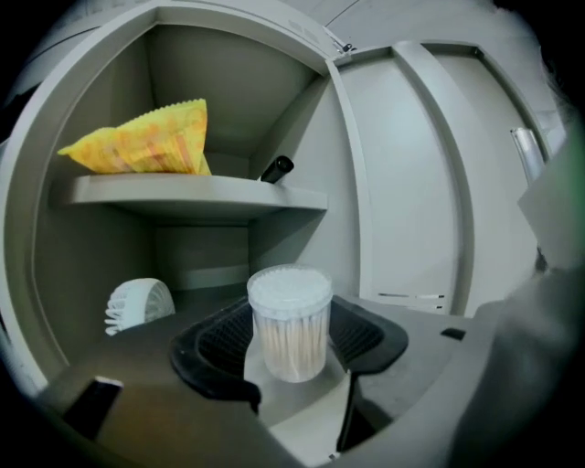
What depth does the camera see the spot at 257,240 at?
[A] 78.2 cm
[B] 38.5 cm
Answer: B
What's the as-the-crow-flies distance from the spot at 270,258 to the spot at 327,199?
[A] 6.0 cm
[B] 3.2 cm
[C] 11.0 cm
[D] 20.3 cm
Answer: D
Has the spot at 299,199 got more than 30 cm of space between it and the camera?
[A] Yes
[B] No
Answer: B
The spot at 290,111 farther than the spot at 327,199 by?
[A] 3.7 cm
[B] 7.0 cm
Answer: B
